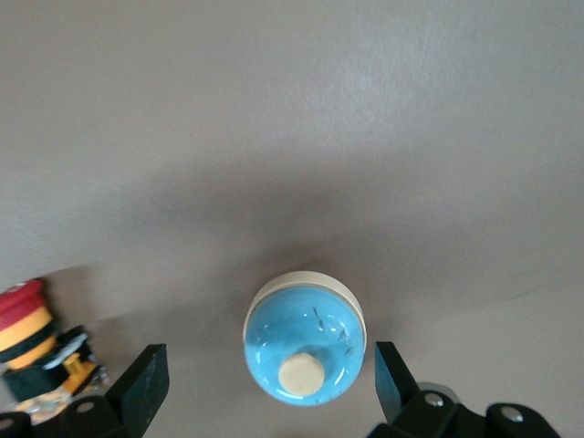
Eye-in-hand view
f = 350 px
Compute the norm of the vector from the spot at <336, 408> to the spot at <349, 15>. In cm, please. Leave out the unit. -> 21
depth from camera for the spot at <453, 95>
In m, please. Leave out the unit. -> 0.16
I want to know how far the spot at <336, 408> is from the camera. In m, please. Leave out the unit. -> 0.20
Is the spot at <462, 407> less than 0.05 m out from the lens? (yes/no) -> no
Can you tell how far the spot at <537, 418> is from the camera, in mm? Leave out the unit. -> 94
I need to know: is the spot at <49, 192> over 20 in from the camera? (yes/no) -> no
